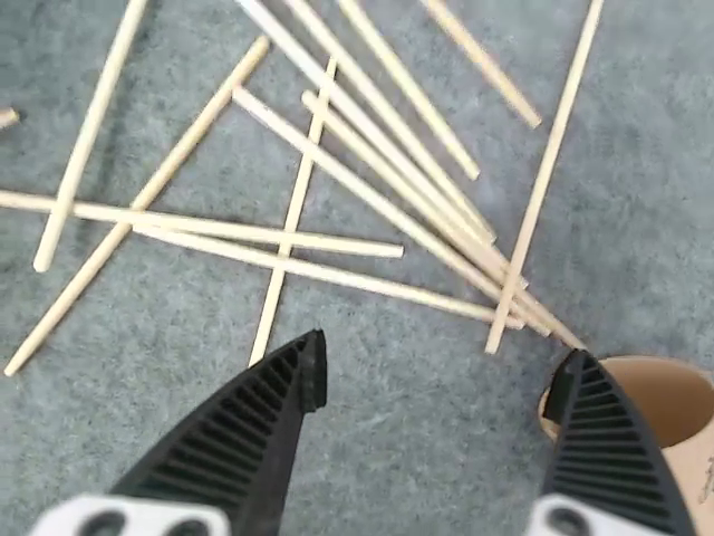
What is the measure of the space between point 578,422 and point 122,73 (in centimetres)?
22.8

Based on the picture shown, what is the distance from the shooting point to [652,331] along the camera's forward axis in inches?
10.81

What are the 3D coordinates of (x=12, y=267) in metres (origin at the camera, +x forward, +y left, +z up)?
(0.223, 0.157, 0.001)

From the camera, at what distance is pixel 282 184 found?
0.238 metres

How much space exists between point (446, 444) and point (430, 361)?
4.5 centimetres

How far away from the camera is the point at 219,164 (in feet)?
0.765

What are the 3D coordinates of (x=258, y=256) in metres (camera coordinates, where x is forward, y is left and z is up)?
(0.233, 0.051, 0.006)

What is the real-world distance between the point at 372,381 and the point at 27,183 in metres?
0.181

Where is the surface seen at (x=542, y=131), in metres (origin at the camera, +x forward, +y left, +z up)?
(0.257, -0.089, 0.070)

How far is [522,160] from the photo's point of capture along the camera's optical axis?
0.256m

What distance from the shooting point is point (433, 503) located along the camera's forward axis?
0.262m

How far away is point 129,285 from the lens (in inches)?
9.09

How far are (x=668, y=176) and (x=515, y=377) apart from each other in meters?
0.135

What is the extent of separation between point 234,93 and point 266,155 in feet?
0.098

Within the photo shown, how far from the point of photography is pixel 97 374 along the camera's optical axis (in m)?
0.232

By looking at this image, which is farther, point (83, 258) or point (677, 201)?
point (677, 201)

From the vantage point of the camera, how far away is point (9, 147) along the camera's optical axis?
8.61 inches

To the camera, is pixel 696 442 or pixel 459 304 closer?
pixel 696 442

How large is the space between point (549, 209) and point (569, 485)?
0.199 metres

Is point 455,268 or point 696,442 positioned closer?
point 696,442

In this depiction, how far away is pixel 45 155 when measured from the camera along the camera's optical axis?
22.1cm
